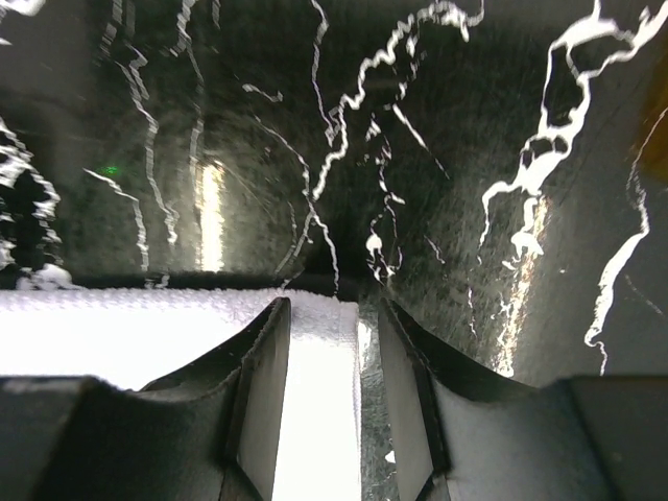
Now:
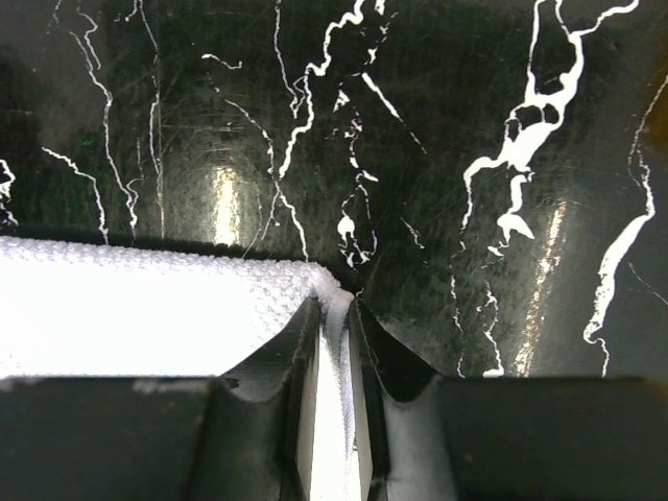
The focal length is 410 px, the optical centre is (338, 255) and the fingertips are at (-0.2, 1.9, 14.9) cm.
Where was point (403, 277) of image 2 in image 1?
[425, 289]
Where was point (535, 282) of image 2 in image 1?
[544, 293]
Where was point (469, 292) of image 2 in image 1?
[484, 302]
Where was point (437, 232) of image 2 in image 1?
[457, 248]
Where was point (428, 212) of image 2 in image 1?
[449, 231]
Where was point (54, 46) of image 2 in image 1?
[103, 77]
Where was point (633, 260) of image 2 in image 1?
[629, 273]
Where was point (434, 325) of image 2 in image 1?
[452, 331]
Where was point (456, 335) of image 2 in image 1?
[472, 340]
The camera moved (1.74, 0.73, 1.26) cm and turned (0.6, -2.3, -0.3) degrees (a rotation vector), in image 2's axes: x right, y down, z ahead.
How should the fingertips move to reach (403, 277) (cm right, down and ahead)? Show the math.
Match in image 1: (425, 289)
Lens distortion: small
Corrected for the turn = (425, 289) rotated by (-0.6, 2.3, 0.3) degrees = (442, 294)
Disparity in x = 442 - 403 = 39 px
Pixels from centre = 442 - 338 = 104 px
Depth = (focal length × move right - pixels from centre × move ahead) / disparity = (410 × 1.74 - 104 × 1.26) / 39 = (713.4 - 131.04) / 39 = 582.36 / 39 = 14.9 cm
Right of the camera = (x - centre x) × depth / focal length = (403 - 338) × 14.9 / 410 = 2.4 cm
Down from the camera = (y - centre y) × depth / focal length = (277 - 255) × 14.9 / 410 = 0.8 cm
Offset = (right, down, depth) - fingertips = (2.4, 0.8, 14.9) - (-0.2, 1.9, 14.9) = (2.6, -1.1, 0.0) cm
Would closing now pinch that exact spot? maybe
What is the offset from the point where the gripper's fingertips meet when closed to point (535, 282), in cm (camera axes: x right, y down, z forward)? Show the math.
Match in image 1: (544, 293)
Lens distortion: small
Corrected for the turn = (544, 293) rotated by (-0.6, 2.3, 0.3) degrees = (565, 299)
Disparity in x = 565 - 535 = 30 px
Pixels from centre = 565 - 338 = 227 px
Depth = (focal length × move right - pixels from centre × move ahead) / disparity = (410 × 1.74 - 227 × 1.26) / 30 = (713.4 - 286.02) / 30 = 427.38 / 30 = 14.2 cm
Right of the camera = (x - centre x) × depth / focal length = (535 - 338) × 14.2 / 410 = 6.8 cm
Down from the camera = (y - centre y) × depth / focal length = (282 - 255) × 14.2 / 410 = 0.9 cm
Offset = (right, down, depth) - fingertips = (6.8, 0.9, 14.2) - (-0.2, 1.9, 14.9) = (7.0, -1.0, -0.7) cm
Would closing now pinch that exact spot? no
